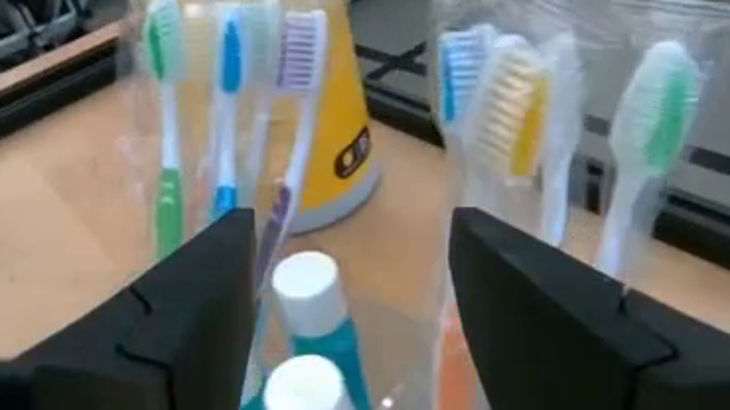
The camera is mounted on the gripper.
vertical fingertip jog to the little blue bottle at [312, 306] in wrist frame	7.3 centimeters down
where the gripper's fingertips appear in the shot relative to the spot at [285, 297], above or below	above
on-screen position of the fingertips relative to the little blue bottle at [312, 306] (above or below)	above
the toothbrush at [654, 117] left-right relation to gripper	right
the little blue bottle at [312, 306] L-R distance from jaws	0.4 centimeters to the left
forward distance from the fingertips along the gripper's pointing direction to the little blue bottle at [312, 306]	7.7 centimeters
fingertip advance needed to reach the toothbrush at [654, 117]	3.6 centimeters
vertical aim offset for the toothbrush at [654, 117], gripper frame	0.8 centimeters up
